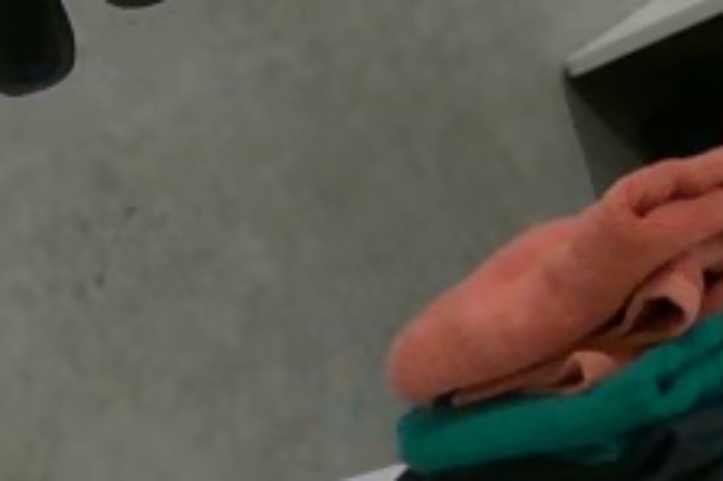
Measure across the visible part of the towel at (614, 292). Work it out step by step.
Real size ~ 7.2 cm
Edge pixels: (572, 217), (647, 349)
Size in the image = sqrt((647 - 572)**2 + (349 - 217)**2) = 152 px
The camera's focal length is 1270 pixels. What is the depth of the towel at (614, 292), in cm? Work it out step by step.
Distance = focal length * real size / size in the image = 1270 * 7.2 / 152 = 60.2 cm
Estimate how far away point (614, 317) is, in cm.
61.4
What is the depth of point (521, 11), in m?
1.73
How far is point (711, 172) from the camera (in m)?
0.63
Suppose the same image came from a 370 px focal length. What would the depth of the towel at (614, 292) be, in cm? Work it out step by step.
Distance = focal length * real size / size in the image = 370 * 7.2 / 152 = 17.5 cm
